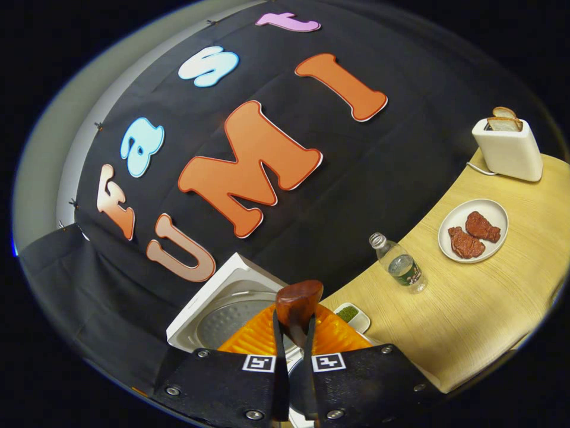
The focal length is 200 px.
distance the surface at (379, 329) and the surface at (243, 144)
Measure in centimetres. roughly 65.8 centimetres
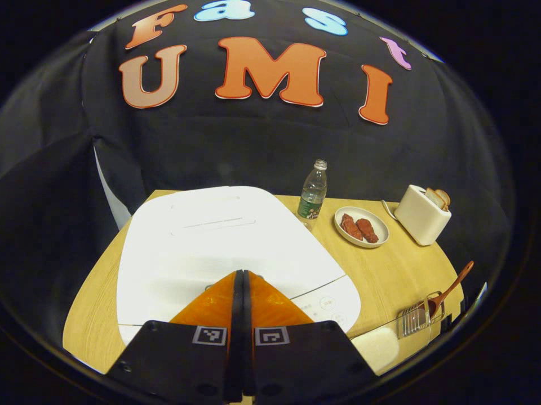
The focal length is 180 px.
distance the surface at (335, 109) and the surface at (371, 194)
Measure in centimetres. roughly 45.3 centimetres
